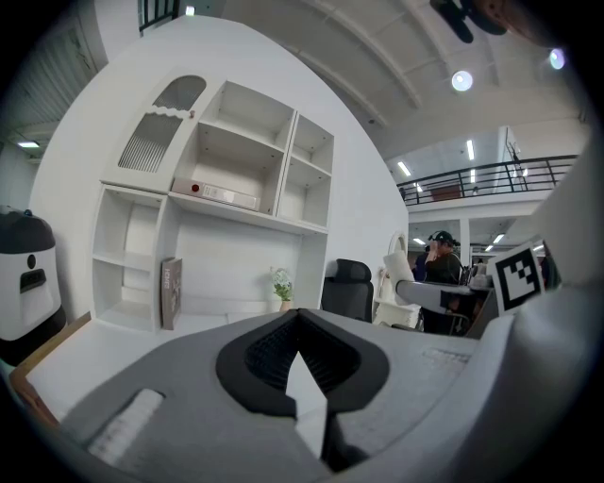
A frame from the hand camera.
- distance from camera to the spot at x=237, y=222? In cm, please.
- 73.4cm
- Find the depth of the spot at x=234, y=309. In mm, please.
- 691mm
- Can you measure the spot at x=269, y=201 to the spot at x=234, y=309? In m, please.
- 0.607m
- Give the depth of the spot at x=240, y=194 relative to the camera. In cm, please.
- 50.5cm
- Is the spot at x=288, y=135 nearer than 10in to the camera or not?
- nope
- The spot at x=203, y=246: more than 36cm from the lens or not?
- yep
